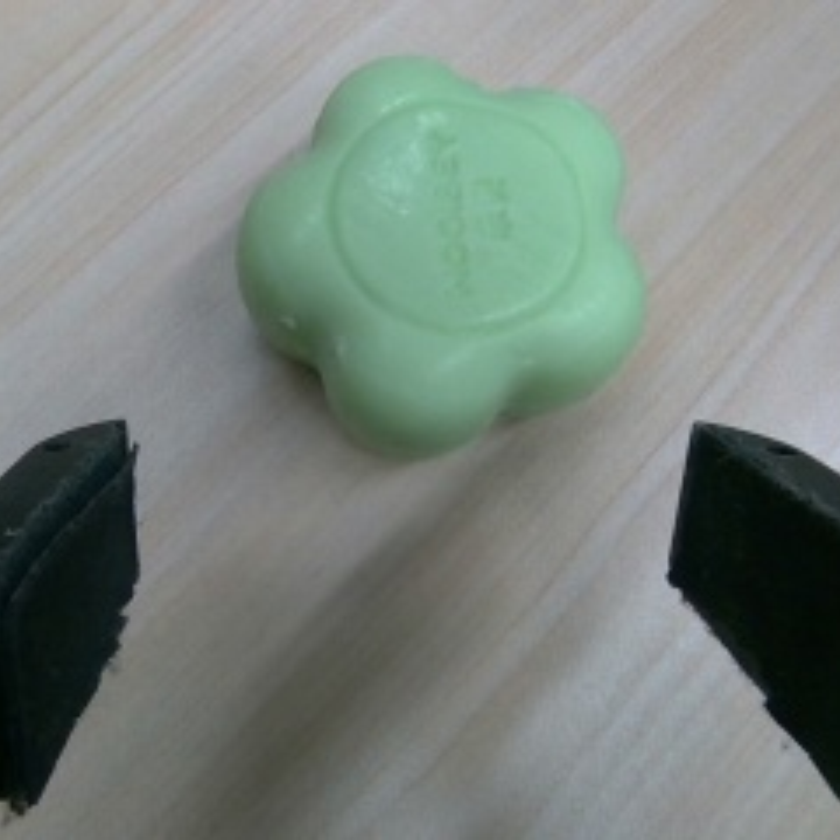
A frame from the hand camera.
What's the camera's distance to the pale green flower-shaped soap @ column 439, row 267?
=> About 110 mm.
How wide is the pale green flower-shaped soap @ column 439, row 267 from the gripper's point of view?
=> roughly 62 mm
